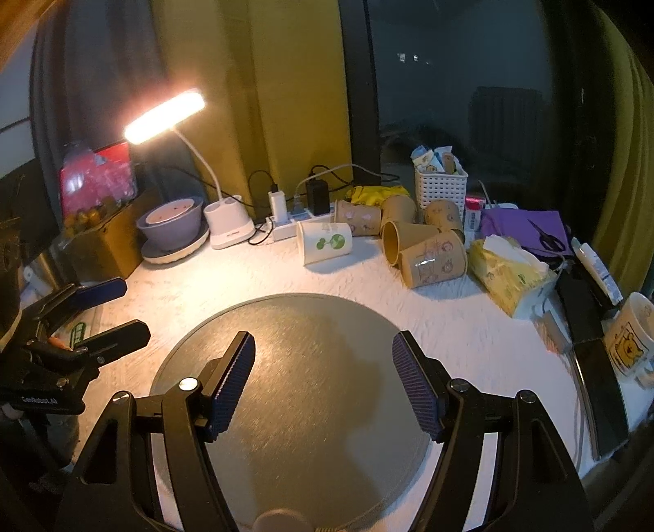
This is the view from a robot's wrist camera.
Suppose the white paper cup near (319, 241) and the brown cup near (437, 259) switched positions. On which side of the white paper cup near (319, 241) would the brown cup near (437, 259) then be, left or right?
Answer: left
Sweeping across the image from its right edge, which of the brown cup near (437, 259) or the white paper cup near (319, 241) would the gripper draw level with first?
Answer: the brown cup
Would the white basket near (432, 187) be cut away before the middle if you cropped the photo bit by bit from its left side?
Answer: no
